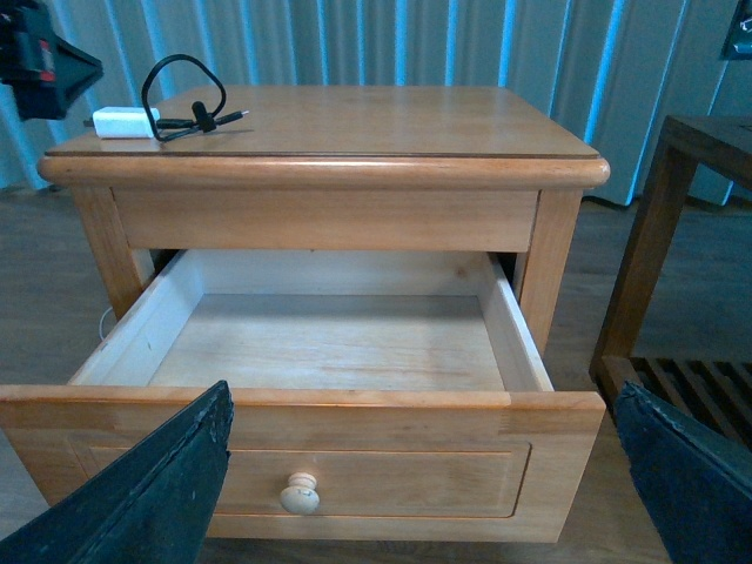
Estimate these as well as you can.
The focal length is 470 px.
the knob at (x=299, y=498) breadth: 0.9 in
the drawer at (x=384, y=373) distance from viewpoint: 17.6 in
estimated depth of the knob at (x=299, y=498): 11.4 in
